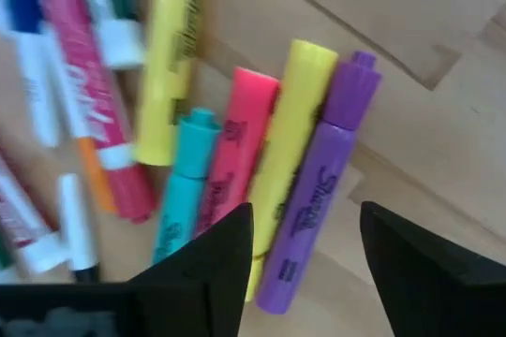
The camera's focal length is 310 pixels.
- To push the pink highlighter located at (235,140) toward the purple highlighter located at (313,178), should I put my hand on the left or right side of the pink highlighter located at (235,140), as seen from the camera?
= left
- Would pushing the pink highlighter located at (235,140) to the right, as seen from the camera, move it toward the purple highlighter located at (313,178)?
= yes
